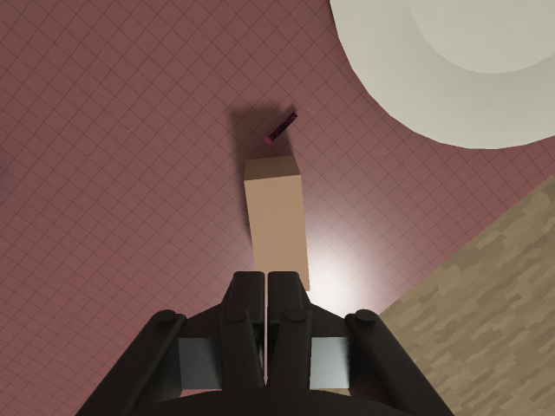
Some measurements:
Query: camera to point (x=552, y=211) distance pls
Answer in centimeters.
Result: It's roughly 136.2cm from the lens.
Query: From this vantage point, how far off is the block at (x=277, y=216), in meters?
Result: Approximately 0.300m.
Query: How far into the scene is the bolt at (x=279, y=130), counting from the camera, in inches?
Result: The bolt at (x=279, y=130) sits about 12.8in away.
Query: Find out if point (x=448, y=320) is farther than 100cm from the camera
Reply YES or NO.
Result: YES
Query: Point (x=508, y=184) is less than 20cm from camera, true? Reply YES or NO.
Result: NO
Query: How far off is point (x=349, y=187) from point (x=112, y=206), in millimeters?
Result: They're about 201mm apart.
